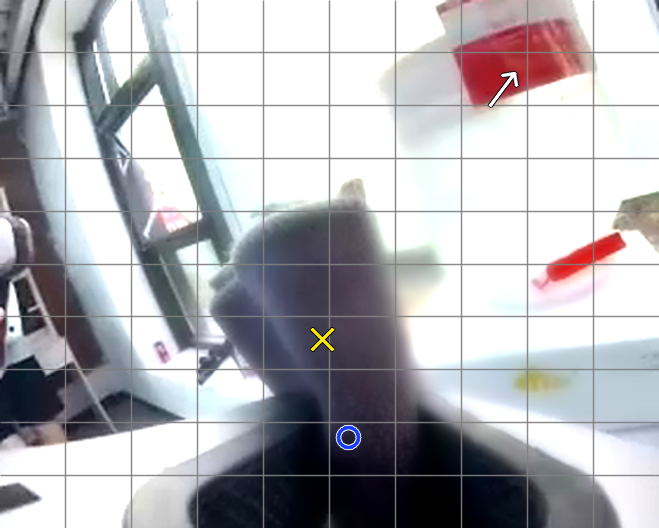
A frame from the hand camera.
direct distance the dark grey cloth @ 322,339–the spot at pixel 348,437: 2.8 cm
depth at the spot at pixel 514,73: 24.8 cm
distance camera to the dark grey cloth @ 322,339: 8.9 cm
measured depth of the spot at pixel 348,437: 9.1 cm
